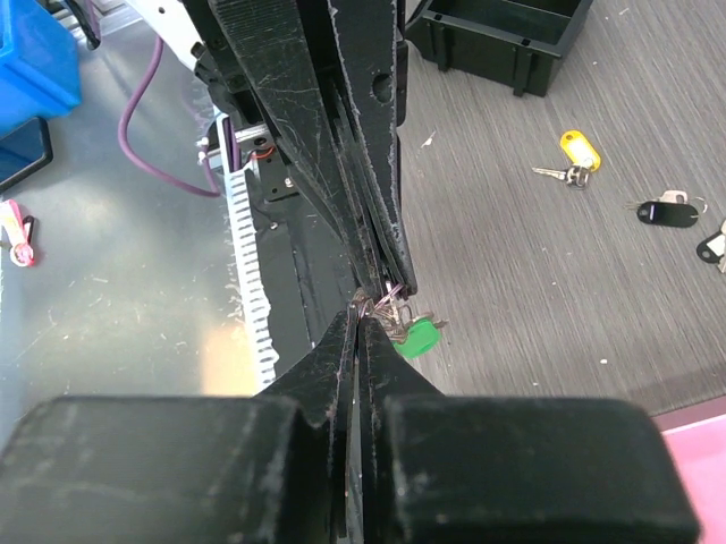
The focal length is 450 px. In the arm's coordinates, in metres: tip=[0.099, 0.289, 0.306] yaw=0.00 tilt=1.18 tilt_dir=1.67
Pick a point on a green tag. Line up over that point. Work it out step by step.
Green tag: pixel (424, 334)
Going straight down, the gripper lands at: (435, 376)
Gap right in the image ≈ 0.018 m, after correcting for the viewing angle (in raw pixels, the point is left of the landing spot)
Gap up in the image ≈ 0.002 m
Image right, in the arm's axes = (cos(yaw), sin(yaw)) = (cos(0.00), sin(0.00)) = (1.000, 0.000)
Image up, in the arm's axes = (-sin(yaw), cos(yaw)) = (0.000, 1.000)
Move = gap right × image right + gap up × image up = 0.018 × (1.000, 0.000) + 0.002 × (0.000, 1.000) = (0.018, 0.002) m
Target = tip + move = (0.099, 0.289) + (0.018, 0.002) = (0.117, 0.291) m
Length of the move = √(0.018² + 0.002²) = 0.018 m
Lined up before the move (within 0.02 m)? 0.018 < 0.02, so yes
